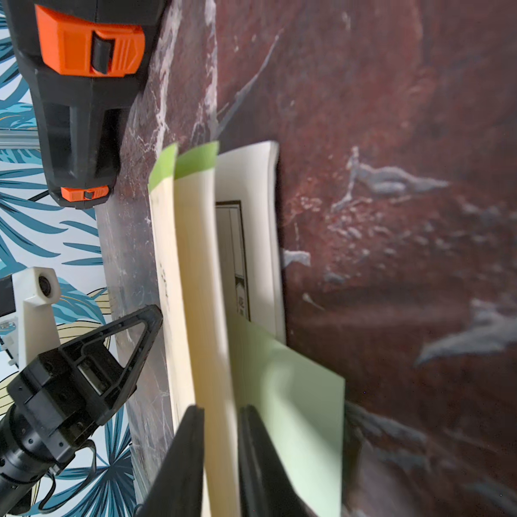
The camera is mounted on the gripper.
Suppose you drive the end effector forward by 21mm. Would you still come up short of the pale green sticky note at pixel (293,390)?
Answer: No.
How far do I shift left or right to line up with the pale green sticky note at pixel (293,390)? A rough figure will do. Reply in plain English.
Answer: Estimate: 25mm to the right.
